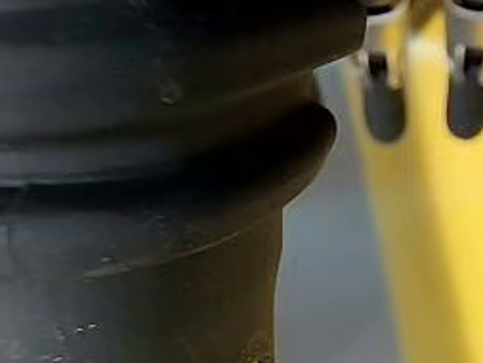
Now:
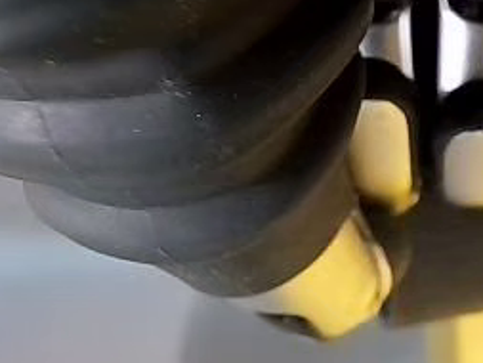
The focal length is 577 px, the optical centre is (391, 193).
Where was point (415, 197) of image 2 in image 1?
moved
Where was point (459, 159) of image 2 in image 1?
moved
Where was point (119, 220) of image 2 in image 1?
moved
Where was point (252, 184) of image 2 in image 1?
on the gripper
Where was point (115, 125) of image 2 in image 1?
moved
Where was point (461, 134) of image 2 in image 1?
moved
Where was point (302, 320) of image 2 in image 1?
on the gripper
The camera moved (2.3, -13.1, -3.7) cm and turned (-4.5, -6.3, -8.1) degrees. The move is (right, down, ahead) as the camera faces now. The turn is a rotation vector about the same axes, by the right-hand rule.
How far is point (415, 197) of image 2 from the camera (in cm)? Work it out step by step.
In image 1: it moved, so can't triangulate
Estimated depth ≈ 10.5 cm
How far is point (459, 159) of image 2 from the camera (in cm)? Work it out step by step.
In image 1: it moved, so can't triangulate
Estimated depth ≈ 9.4 cm
